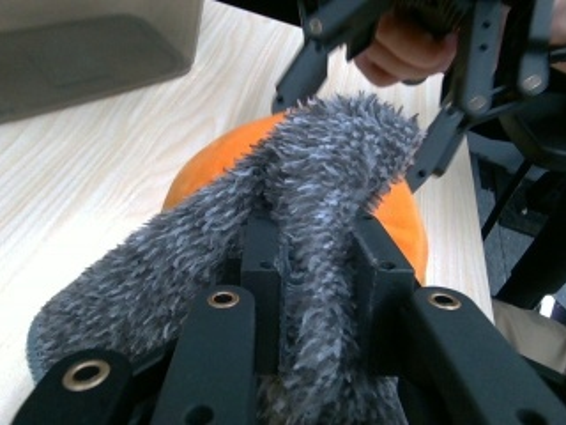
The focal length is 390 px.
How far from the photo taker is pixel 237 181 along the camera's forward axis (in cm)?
10.3

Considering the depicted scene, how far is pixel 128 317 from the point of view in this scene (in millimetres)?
99

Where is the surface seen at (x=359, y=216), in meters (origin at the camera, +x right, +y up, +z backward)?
(0.019, -0.001, -0.097)

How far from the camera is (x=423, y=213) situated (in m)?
0.31

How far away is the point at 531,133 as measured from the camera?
33.1 centimetres

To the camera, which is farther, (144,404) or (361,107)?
(361,107)

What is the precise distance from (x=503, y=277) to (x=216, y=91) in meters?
1.13

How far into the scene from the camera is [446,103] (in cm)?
15.6

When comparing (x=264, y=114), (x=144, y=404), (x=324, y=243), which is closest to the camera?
(x=144, y=404)

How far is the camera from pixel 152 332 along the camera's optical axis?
9.6 centimetres

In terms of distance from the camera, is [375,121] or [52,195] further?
[52,195]

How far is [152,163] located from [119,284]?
7.47 inches

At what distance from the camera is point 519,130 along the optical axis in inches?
13.35

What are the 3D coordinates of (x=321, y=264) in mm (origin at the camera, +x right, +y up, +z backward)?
(8, -12, -85)

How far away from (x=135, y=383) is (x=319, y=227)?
4.9cm

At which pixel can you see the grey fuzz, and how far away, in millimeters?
(326,177), 95 millimeters

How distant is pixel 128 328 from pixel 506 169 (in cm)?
169.1

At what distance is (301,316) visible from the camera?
80mm
